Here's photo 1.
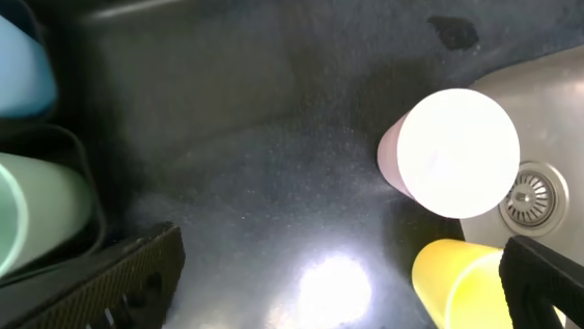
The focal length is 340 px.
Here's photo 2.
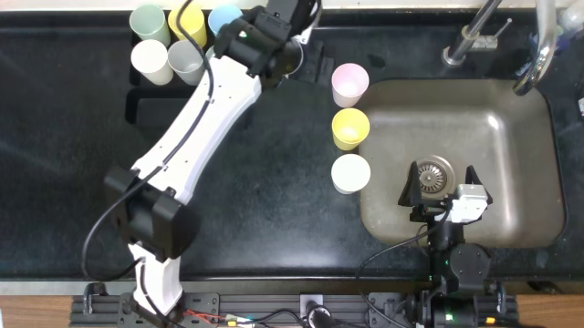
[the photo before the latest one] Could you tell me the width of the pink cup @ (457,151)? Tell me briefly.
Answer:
7.8 centimetres
